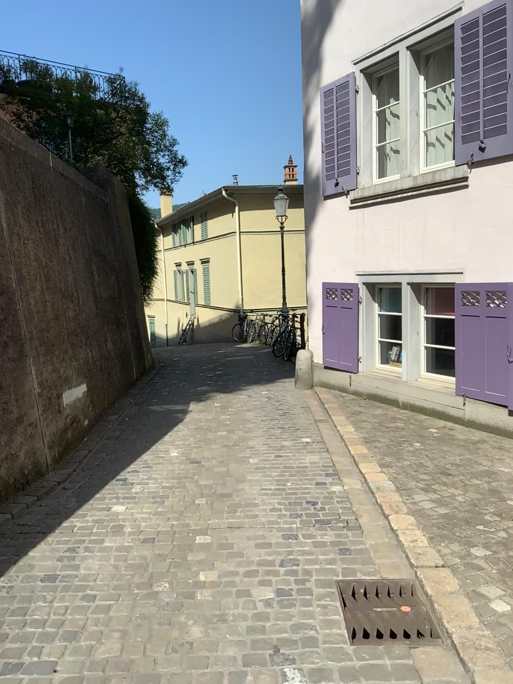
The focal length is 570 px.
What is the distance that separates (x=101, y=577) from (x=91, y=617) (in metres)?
0.37

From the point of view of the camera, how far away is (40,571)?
2936mm

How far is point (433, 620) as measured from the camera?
2391 mm

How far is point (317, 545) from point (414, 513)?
69 centimetres

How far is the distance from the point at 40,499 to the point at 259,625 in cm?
218

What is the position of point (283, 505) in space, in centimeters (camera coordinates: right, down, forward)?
(17, 109, 377)

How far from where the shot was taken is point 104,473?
4570 mm

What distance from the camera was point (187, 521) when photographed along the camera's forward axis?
3.54 m

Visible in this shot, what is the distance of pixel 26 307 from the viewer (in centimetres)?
449

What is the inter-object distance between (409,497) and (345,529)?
589 mm

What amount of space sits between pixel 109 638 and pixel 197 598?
1.44 ft

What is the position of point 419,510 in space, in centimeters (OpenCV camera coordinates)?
(99, 104, 350)

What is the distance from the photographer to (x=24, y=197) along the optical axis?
480cm

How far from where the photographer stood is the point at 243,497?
3.94 m

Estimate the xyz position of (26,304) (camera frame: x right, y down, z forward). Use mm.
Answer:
(-1812, -278, 4492)

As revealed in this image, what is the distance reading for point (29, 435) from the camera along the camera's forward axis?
420cm

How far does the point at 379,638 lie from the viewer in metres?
2.31
